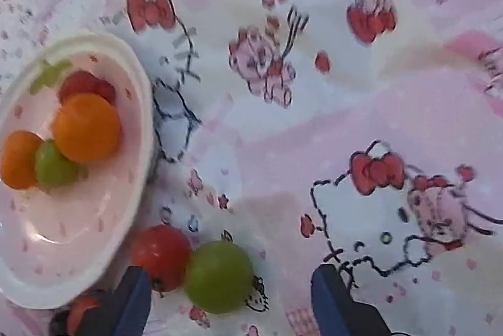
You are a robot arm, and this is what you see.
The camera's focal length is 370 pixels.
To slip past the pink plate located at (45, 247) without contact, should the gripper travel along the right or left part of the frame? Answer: right
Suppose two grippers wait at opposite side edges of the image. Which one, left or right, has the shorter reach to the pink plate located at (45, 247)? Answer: left
